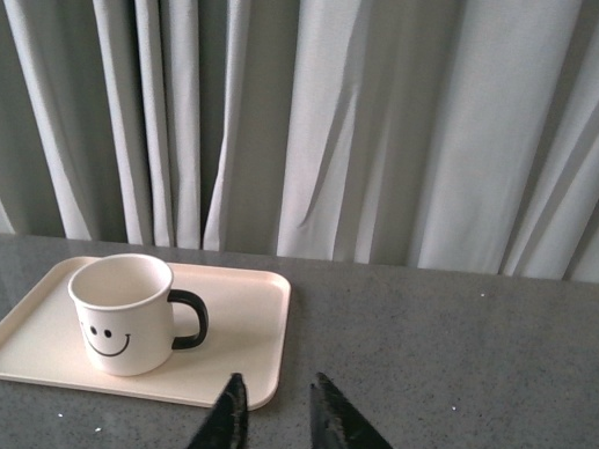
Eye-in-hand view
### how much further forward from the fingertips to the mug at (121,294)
The approach-axis offset between the TCP and the mug at (121,294) is 34.3 centimetres.

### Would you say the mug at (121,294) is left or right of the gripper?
Relative to the gripper, the mug at (121,294) is on the left.

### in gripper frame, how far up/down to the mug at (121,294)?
The gripper's vertical error to the mug at (121,294), expressed in its own frame, is 18.7 centimetres down.

